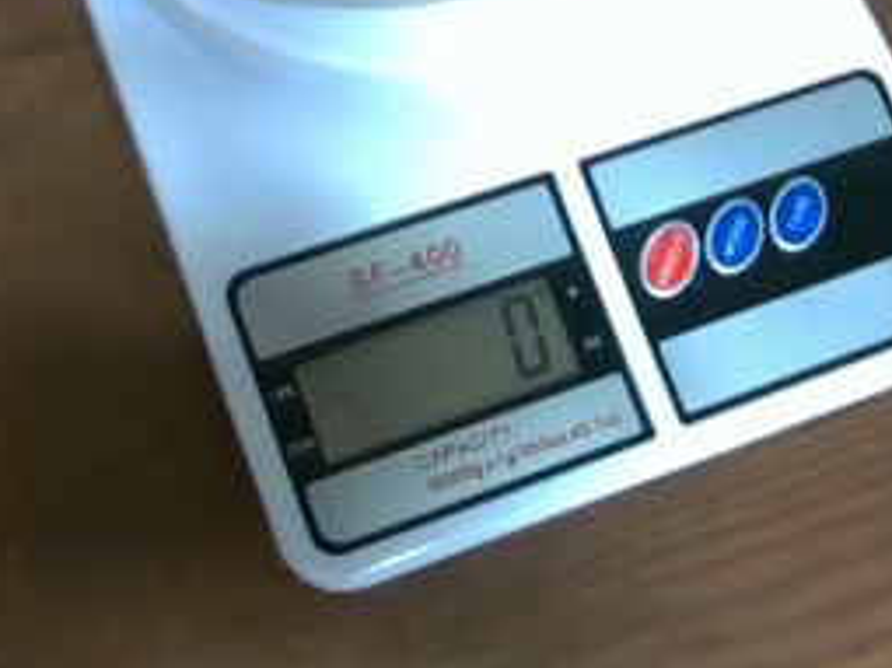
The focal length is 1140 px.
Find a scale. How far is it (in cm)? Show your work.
Position in the image: (568, 236)
Edge pixels: (176, 254), (867, 3)
Size in pixels = √((867 − 176)² + (254 − 3)²) = 735 px
Physical size ≈ 15.1 cm
Distance from the camera = focal length × physical size / size in pixels = 1140 × 15.1 / 735 = 23.4 cm
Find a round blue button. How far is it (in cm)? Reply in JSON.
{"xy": [739, 229], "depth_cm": 22.5}
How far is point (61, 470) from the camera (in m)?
0.222
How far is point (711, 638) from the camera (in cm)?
22.2
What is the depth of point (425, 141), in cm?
22.1
